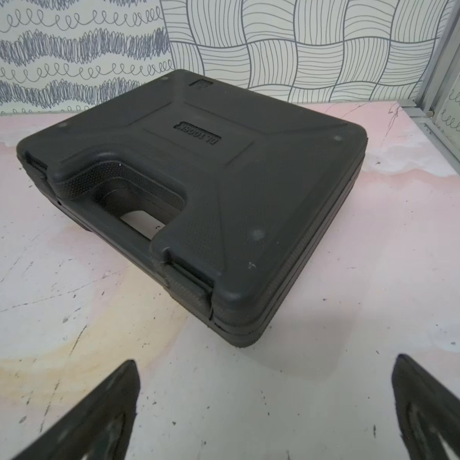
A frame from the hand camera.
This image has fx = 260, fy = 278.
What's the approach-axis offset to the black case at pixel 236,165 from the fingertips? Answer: 4.6in.
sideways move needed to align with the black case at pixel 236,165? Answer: 0.8in left.
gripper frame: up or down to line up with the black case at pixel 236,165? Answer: Up.
